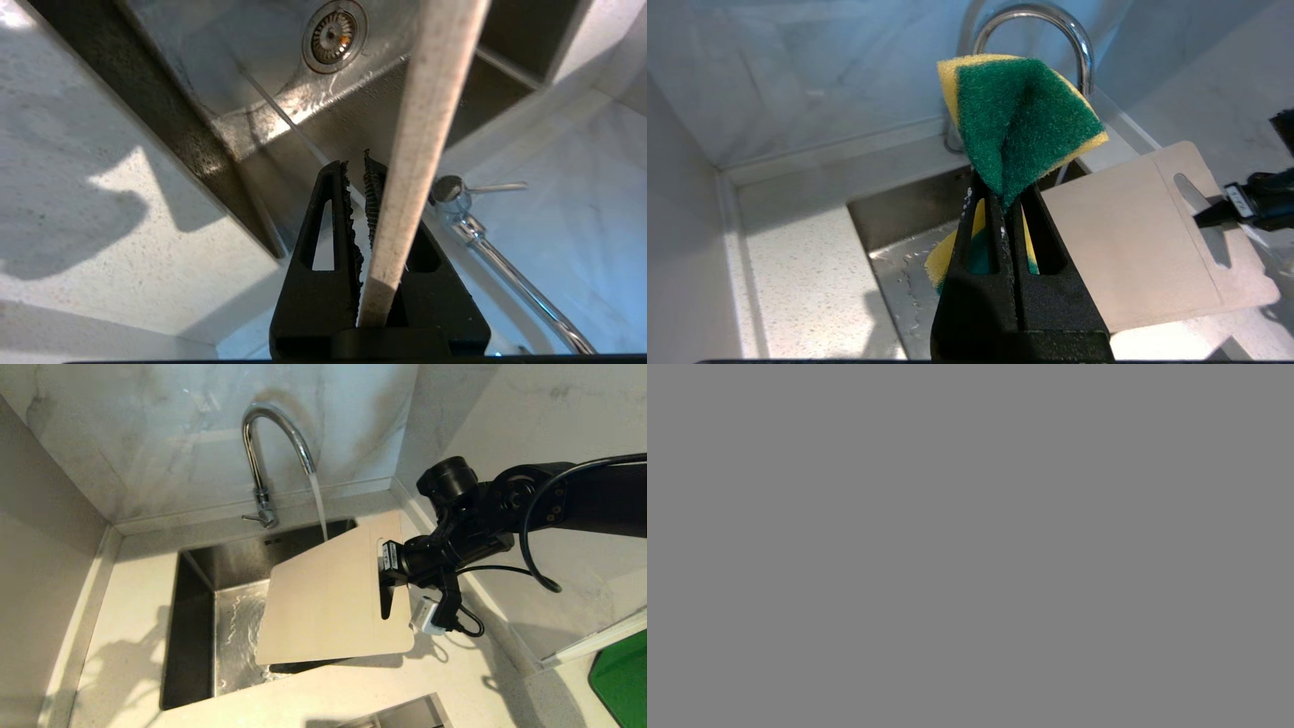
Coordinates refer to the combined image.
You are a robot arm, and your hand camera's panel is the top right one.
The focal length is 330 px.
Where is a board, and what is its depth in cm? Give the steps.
Position in the image: (1127, 237)
Edge pixels: (1121, 164), (1195, 317)
Apparent span = sqrt((1195 - 1121)**2 + (317 - 164)**2) = 170 px
True span ~ 21.2 cm
Distance = focal length * true span / apparent span = 330 * 21.2 / 170 = 41.2 cm
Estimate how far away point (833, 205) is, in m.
0.54
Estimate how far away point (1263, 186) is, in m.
0.37
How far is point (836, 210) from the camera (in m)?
0.54
